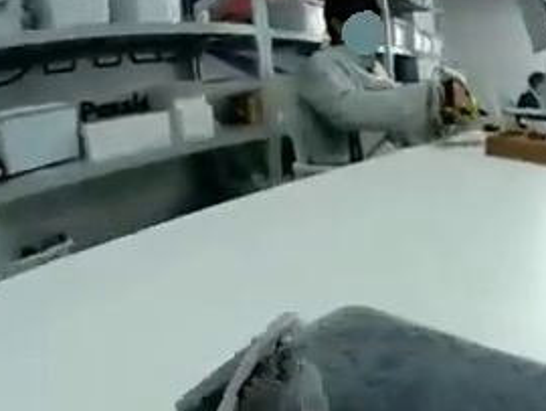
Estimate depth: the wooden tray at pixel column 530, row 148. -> Roughly 1.01 meters from the viewpoint.
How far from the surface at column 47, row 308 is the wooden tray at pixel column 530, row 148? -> About 1.16 meters apart.
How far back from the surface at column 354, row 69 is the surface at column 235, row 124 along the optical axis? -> Roughly 1.24 meters farther from the camera.
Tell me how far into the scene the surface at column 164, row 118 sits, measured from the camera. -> 2.07 meters or so.
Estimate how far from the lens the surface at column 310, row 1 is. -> 2.51 meters, roughly.
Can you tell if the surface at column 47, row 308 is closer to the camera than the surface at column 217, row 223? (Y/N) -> Y
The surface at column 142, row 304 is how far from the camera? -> Roughly 0.36 meters from the viewpoint.
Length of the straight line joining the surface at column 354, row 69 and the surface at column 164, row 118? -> 1.03 meters or so.
